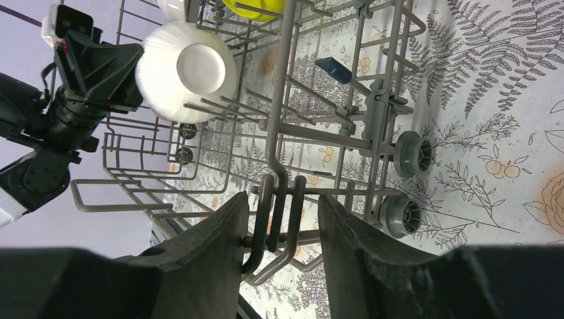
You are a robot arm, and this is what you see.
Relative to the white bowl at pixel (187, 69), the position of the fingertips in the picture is lower.
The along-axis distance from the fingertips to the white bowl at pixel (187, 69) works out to 19.7 centimeters.
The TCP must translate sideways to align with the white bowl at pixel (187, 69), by 10.6 centimeters to the left.
